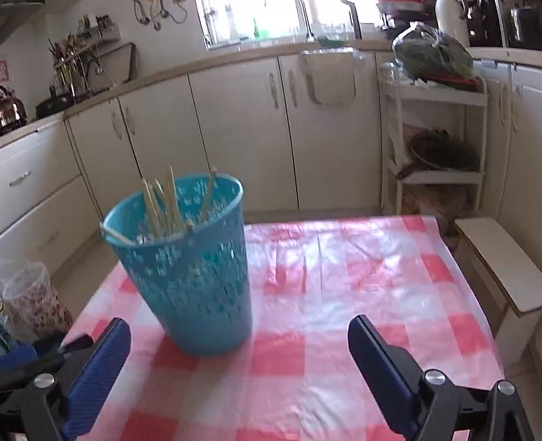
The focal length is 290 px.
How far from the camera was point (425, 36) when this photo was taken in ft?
2.101

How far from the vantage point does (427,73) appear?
2.298ft

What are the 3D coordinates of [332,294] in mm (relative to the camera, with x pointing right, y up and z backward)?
(76, -88, -334)

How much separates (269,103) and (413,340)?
1.008m

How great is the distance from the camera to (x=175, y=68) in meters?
1.027

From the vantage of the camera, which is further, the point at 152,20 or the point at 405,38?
the point at 152,20

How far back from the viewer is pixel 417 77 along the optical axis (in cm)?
73.4

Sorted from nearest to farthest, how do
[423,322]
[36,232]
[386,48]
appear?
[423,322], [386,48], [36,232]

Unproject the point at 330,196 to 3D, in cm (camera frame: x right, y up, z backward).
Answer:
(26.1, 10.7, -122.8)

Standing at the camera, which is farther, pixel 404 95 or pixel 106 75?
pixel 106 75

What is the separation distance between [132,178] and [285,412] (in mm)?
1373

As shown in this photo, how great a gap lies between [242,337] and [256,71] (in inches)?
39.62

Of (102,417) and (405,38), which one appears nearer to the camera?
(102,417)

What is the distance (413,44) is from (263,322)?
0.888m

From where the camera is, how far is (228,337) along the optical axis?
267mm

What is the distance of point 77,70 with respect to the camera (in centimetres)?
138.6

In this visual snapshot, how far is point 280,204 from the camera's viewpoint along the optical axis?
128.6 cm

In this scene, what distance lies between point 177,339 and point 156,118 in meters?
1.136

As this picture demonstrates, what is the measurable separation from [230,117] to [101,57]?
3.934ft

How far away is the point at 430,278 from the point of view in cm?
32.6

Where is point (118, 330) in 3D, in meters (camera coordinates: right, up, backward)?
(-0.060, -0.043, -0.095)

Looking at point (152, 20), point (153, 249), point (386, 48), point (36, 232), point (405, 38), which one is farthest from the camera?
point (152, 20)

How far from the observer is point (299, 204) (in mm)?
1269
